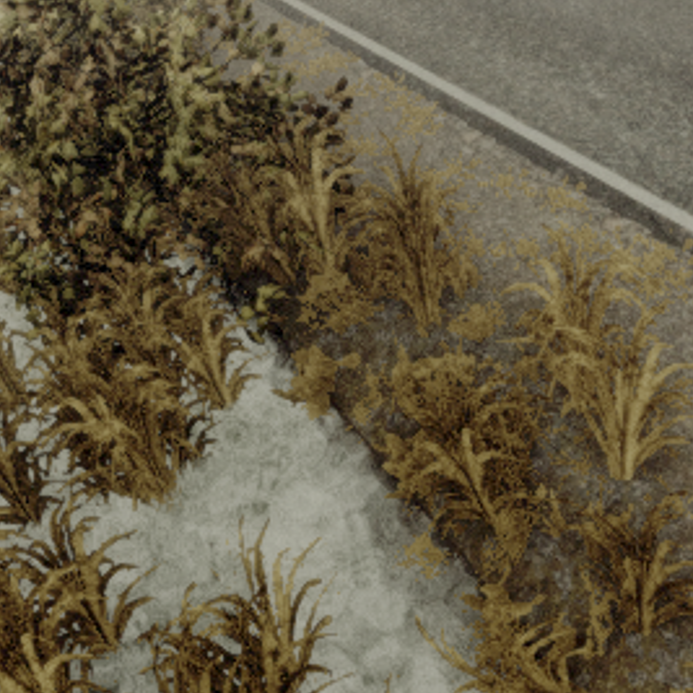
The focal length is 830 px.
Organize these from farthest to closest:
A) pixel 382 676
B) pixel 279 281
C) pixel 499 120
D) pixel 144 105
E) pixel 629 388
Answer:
pixel 499 120, pixel 279 281, pixel 144 105, pixel 382 676, pixel 629 388

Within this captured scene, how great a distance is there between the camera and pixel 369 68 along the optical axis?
1141 cm

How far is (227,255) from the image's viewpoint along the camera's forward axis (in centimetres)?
827

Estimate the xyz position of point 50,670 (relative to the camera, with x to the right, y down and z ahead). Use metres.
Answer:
(-1.73, 1.83, 5.31)

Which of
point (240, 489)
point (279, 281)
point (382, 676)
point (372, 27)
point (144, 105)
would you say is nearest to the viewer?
point (382, 676)

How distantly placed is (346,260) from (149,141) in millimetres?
2574

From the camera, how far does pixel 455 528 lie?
6556mm

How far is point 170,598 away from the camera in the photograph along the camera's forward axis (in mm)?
7038

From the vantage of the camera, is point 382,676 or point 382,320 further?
point 382,320

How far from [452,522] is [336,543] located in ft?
3.29

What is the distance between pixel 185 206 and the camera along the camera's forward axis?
777 centimetres

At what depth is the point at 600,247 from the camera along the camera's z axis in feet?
26.9

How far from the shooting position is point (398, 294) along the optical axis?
811cm

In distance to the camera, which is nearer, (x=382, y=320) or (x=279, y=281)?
(x=382, y=320)

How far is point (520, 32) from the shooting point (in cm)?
1096

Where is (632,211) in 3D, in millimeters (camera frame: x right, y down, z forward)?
(2917, -1411, 8345)

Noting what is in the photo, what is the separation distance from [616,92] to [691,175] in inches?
70.4

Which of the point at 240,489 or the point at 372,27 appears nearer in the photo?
the point at 240,489

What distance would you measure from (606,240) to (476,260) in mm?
1310

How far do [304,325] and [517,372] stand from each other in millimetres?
2192

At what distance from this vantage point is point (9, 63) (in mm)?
6698

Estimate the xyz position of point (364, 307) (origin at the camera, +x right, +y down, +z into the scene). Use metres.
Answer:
(0.18, -0.42, 8.01)

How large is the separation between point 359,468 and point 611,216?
12.0 ft
